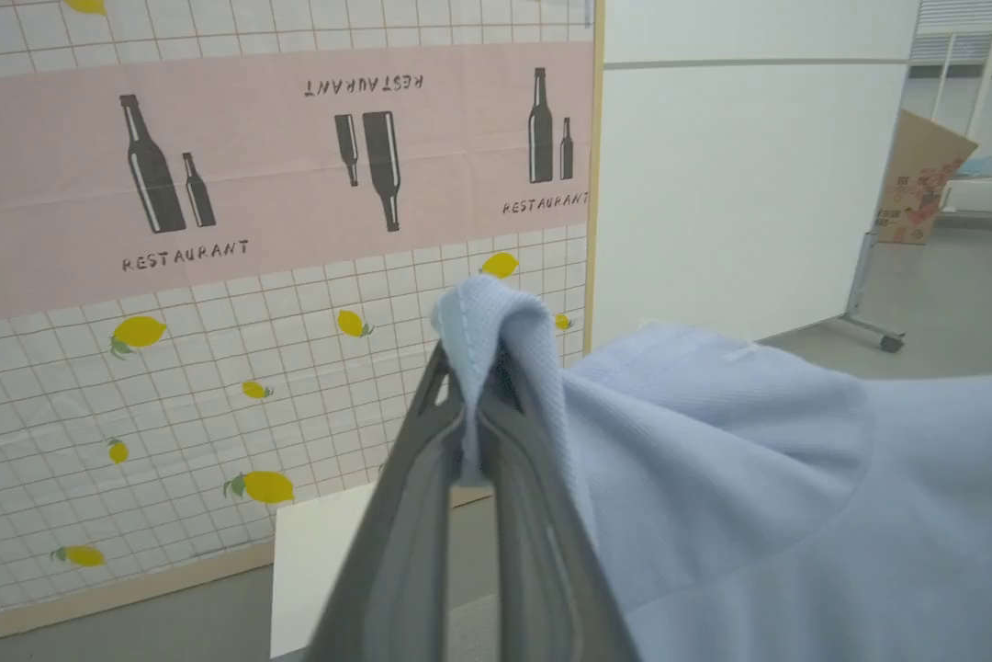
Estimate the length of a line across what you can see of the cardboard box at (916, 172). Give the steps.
True size: about 49.9 cm
Edge pixels: (882, 242), (940, 125)
Size in pixels = sqrt((940 - 882)^2 + (242 - 125)^2) = 131 px
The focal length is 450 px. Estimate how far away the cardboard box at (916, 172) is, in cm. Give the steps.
Depth = focal length * true size / size in pixels = 450 * 49.9 / 131 = 171.4 cm
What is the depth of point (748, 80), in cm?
101.1
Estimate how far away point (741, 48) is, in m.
0.979
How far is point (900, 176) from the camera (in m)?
1.806
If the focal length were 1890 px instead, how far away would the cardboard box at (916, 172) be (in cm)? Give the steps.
Depth = focal length * true size / size in pixels = 1890 * 49.9 / 131 = 719.9 cm
